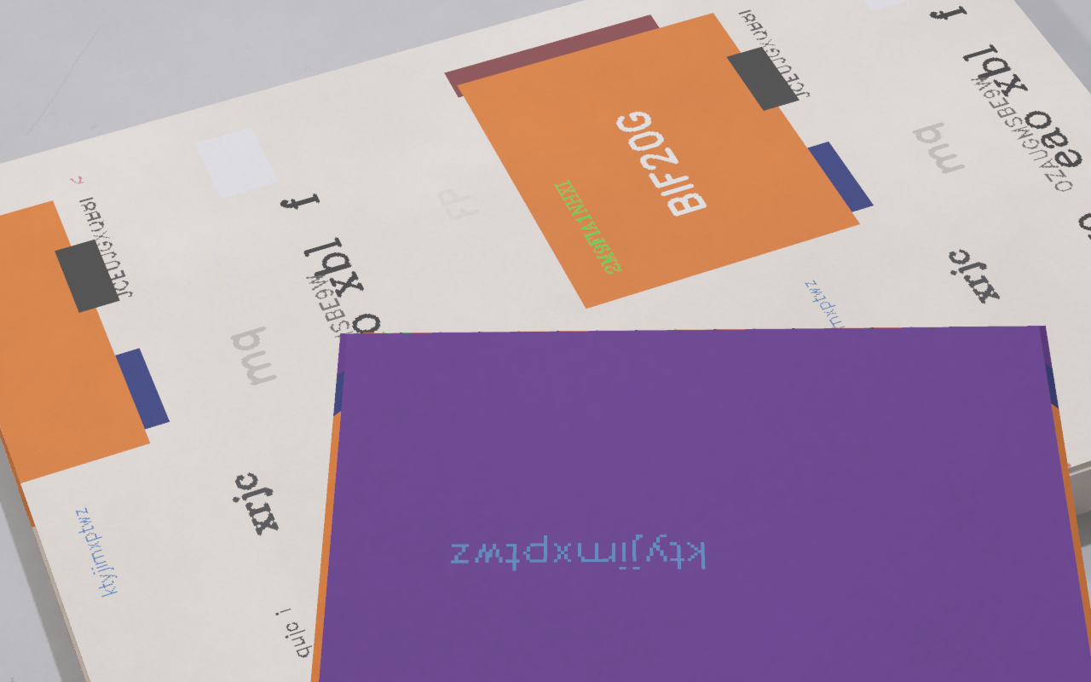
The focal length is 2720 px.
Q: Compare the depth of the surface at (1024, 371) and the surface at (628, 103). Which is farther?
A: surface at (628, 103)
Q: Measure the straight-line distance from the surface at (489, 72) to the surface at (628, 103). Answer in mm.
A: 30
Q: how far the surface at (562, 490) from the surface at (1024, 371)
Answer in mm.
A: 45
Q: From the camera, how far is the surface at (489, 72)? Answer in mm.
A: 559
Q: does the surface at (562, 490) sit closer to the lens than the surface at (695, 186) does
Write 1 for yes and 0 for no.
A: 1
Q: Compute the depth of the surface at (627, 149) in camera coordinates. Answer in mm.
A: 542
